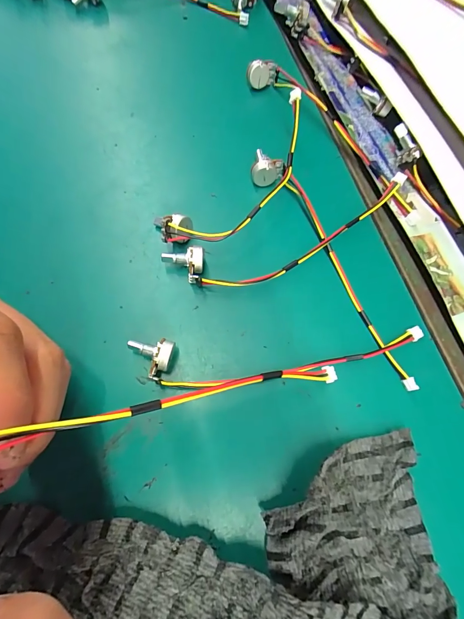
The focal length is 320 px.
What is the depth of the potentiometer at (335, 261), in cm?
19.7
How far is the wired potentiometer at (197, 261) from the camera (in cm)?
19.9
